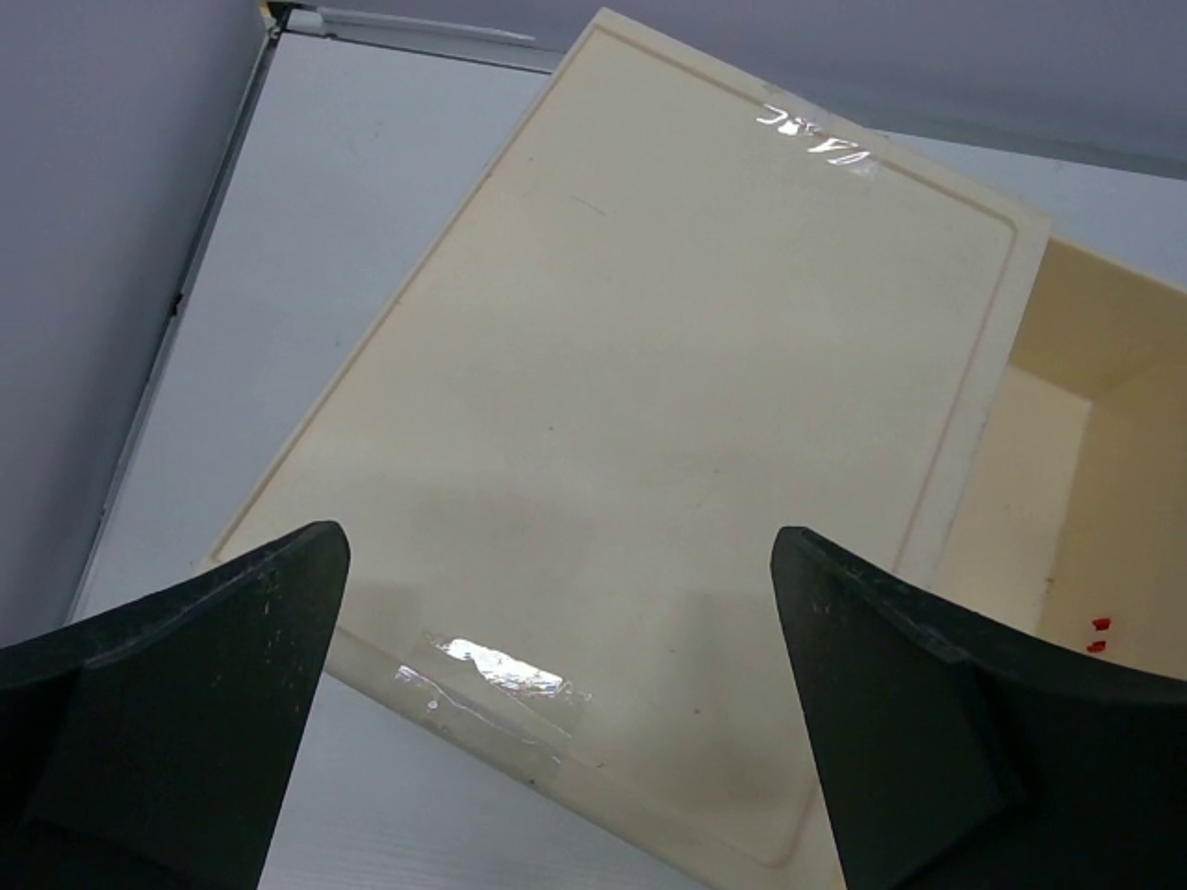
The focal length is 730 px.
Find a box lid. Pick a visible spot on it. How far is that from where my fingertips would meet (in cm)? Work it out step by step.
Where the fingertips would meet: at (559, 539), depth ≈ 14.9 cm
Box lid: at (711, 319), depth ≈ 21.2 cm
Ahead = object depth − fingertip depth = 21.2 − 14.9 = 6.3 cm
Right of the fingertips ≈ 4.2 cm
Down from the fingertips ≈ -5.7 cm
Distance = √(ahead² + right² + down²) = √(6.3² + 4.2² + (-5.7)²) = 9.5 cm
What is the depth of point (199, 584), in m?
0.106
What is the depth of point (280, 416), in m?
0.441
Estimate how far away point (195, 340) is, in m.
0.454
